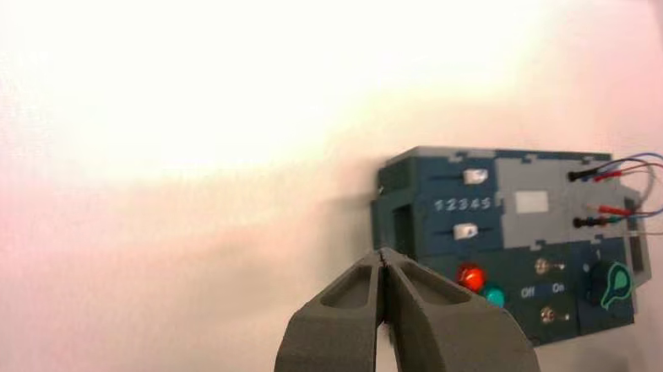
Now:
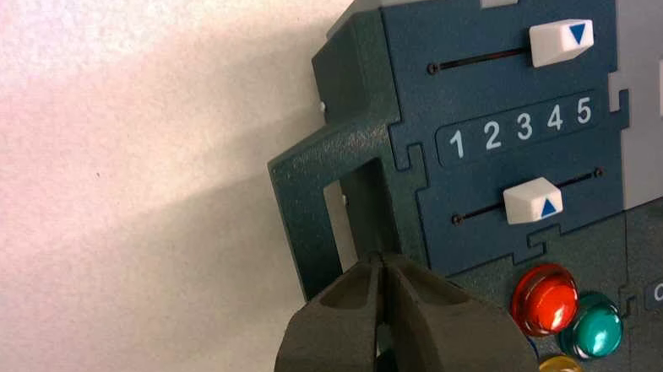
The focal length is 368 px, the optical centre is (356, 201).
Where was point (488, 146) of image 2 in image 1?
[449, 208]
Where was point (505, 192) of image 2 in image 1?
[454, 226]
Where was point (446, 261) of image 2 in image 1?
[431, 249]
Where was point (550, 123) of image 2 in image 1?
[472, 205]
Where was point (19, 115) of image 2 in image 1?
[256, 171]
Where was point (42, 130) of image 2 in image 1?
[262, 178]
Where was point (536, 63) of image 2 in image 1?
[465, 182]
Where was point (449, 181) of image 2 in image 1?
[434, 218]
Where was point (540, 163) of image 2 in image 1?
[469, 219]
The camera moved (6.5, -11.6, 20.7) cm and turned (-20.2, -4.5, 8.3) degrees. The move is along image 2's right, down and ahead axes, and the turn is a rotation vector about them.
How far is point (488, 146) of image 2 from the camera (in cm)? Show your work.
Match in image 1: (449, 208)
Lens distortion: small
Corrected for the turn = (449, 208) rotated by (20.2, 4.5, -8.3) degrees = (478, 55)
Parallax in y = 55 - 146 = -91 px
Pixels from centre = 55 - 201 = -146 px
Depth = (focal length × move down - pixels from centre × move ahead) / parallax = (368 × (-11.6) - (-146) × 20.7) / (-91) = (-4268.8 - (-3022.2)) / (-91) = -1246.6 / (-91) = 13.7 cm
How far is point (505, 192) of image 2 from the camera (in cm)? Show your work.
Match in image 1: (454, 226)
Lens distortion: small
Corrected for the turn = (454, 226) rotated by (20.2, 4.5, -8.3) degrees = (484, 74)
Parallax in y = 74 - 192 = -118 px
Pixels from centre = 74 - 201 = -127 px
Depth = (focal length × move down - pixels from centre × move ahead) / parallax = (368 × (-11.6) - (-127) × 20.7) / (-118) = (-4268.8 - (-2628.9)) / (-118) = -1639.9 / (-118) = 13.9 cm
